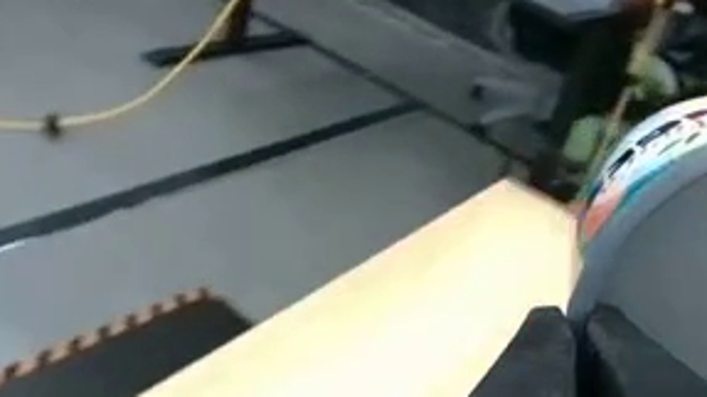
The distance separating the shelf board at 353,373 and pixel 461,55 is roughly 3.60 m.
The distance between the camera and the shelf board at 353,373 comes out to 0.36 m.
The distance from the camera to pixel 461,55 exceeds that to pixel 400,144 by 0.94 m.
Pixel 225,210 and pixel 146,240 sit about 0.26 m from each other.
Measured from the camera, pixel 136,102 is 2.72 m away.
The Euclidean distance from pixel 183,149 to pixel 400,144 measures 0.77 m.
